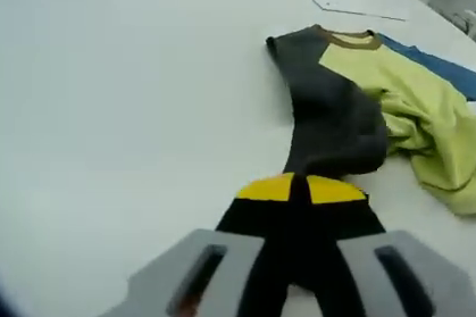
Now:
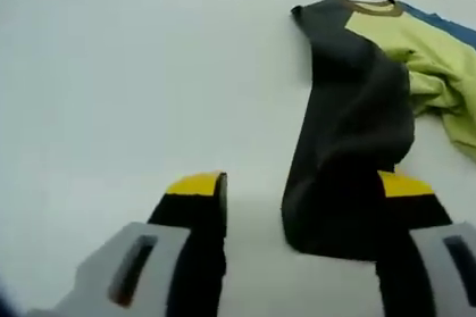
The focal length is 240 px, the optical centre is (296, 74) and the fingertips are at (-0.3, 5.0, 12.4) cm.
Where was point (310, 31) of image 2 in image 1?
[285, 65]
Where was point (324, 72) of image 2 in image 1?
[302, 109]
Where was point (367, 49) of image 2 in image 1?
[341, 87]
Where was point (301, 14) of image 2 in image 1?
[275, 45]
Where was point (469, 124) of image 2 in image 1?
[439, 165]
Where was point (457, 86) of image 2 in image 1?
[428, 129]
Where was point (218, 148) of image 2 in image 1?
[198, 170]
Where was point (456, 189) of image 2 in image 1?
[420, 229]
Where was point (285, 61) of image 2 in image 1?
[261, 93]
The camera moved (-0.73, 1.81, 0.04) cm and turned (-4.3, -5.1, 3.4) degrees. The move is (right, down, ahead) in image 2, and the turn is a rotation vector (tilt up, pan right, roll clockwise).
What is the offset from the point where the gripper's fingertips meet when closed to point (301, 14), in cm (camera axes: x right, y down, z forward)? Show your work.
Match in image 1: (275, 45)
Lens distortion: too large to triangulate
Depth ≈ 30.1 cm
Right of the camera ≈ 0.6 cm
Down from the camera ≈ -7.7 cm
Offset = (right, down, depth) - fingertips = (0.6, -7.7, 30.1) - (-0.3, 5.0, 12.4) = (0.9, -12.7, 17.7) cm
Is that point where the fingertips would close? no
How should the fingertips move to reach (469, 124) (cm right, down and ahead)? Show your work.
Match in image 1: (439, 165)
Lens distortion: too large to triangulate
Depth ≈ 18.6 cm
Right of the camera ≈ 16.9 cm
Down from the camera ≈ 4.9 cm
Offset = (right, down, depth) - fingertips = (16.9, 4.9, 18.6) - (-0.3, 5.0, 12.4) = (17.2, -0.1, 6.2) cm
Is that point where the fingertips would close? no
